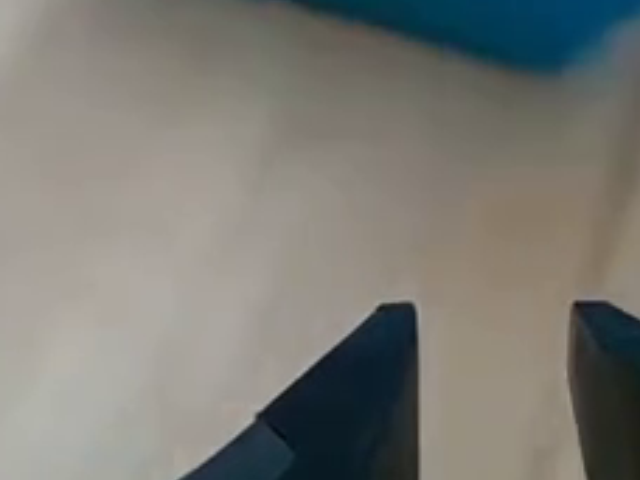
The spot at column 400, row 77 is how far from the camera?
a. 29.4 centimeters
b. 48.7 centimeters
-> a
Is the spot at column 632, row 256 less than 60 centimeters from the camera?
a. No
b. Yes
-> b
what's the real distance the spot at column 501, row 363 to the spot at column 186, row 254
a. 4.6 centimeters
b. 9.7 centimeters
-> b
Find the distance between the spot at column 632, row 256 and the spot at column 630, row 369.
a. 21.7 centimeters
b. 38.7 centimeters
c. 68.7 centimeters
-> a
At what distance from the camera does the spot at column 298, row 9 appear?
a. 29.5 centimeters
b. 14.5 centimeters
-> a
